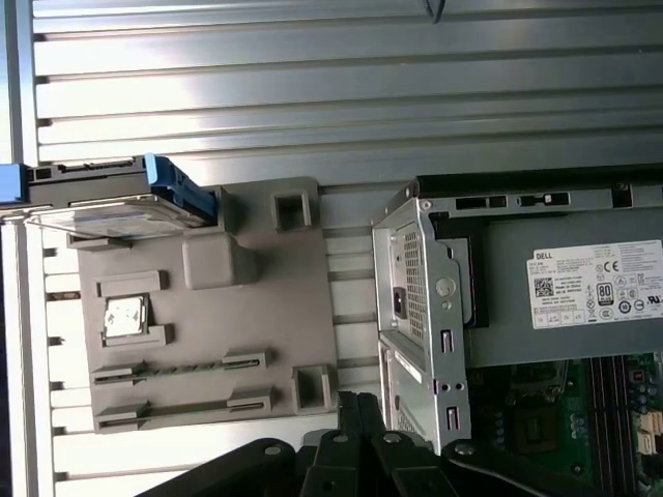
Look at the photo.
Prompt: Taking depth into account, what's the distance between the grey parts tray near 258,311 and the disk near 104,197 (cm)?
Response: Just about 17.7 centimetres.

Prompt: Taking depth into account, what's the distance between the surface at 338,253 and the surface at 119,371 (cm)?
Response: Just about 20.9 centimetres.

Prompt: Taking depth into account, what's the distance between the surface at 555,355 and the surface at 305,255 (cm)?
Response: Just about 21.5 centimetres.

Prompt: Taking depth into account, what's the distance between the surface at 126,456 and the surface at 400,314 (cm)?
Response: Just about 27.4 centimetres.

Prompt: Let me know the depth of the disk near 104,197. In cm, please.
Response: Around 21.7 centimetres.

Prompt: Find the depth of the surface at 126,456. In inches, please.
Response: Approximately 14.2 inches.

